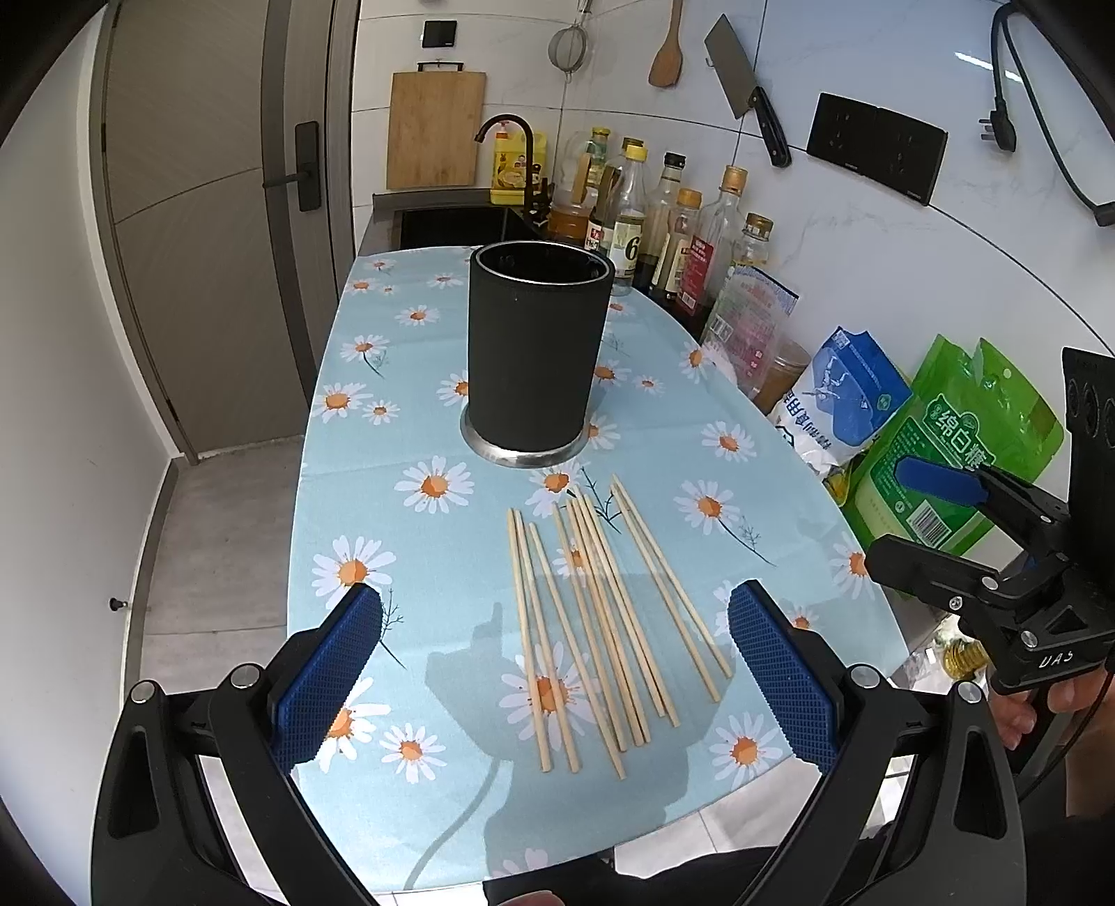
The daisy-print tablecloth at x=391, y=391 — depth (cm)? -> approx. 41.4 centimeters
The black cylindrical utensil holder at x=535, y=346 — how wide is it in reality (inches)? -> approx. 3.9 inches
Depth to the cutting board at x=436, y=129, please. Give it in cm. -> approx. 87.2 centimeters
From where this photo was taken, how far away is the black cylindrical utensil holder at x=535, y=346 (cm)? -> approx. 28.9 centimeters
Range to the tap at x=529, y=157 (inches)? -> approx. 35.8 inches
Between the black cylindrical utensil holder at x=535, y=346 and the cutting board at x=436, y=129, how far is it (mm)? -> approx. 1065 millimeters
